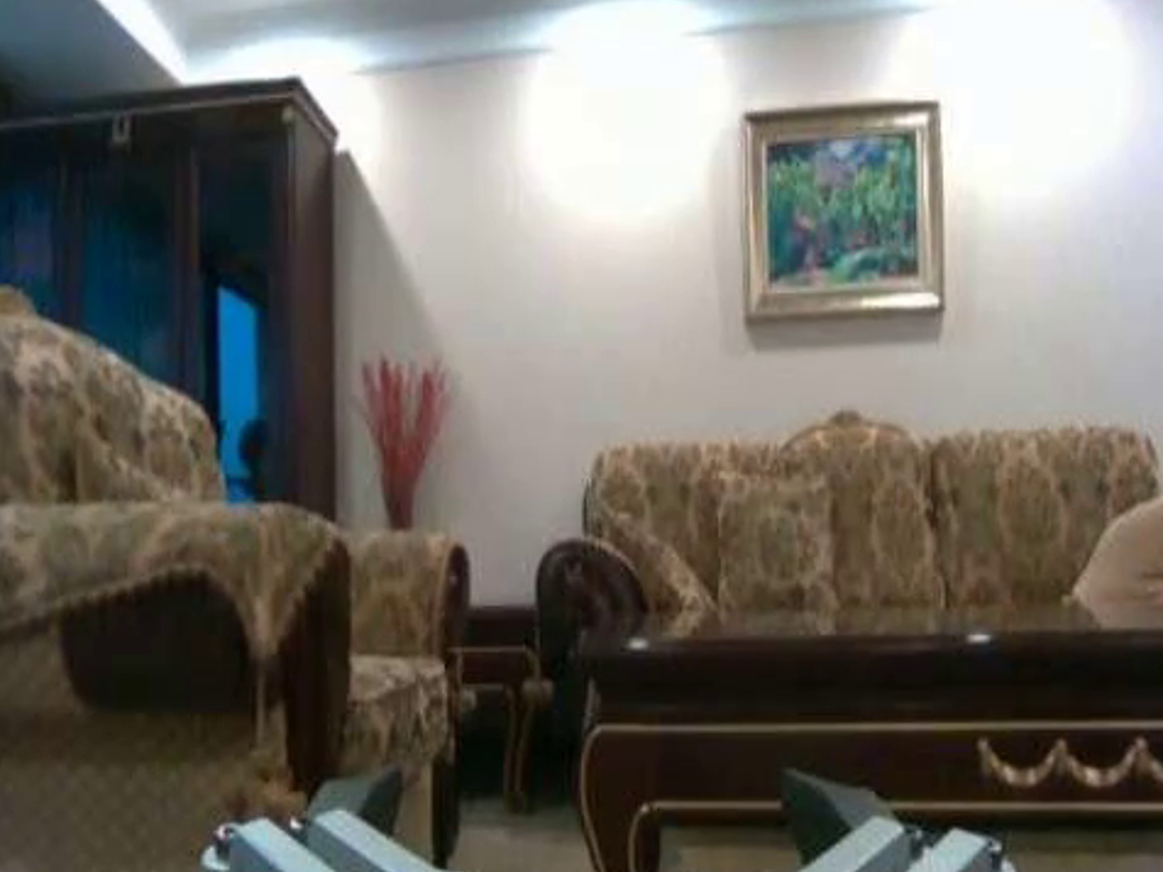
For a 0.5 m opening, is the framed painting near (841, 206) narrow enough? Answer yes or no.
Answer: no
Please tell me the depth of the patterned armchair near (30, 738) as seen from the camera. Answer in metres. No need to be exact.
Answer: About 1.16 m.
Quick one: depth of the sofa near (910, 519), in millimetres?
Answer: Roughly 2854 mm.
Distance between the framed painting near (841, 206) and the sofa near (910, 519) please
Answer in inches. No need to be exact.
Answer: Just about 41 in.
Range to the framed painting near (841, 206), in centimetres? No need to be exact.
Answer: It's about 323 cm away.
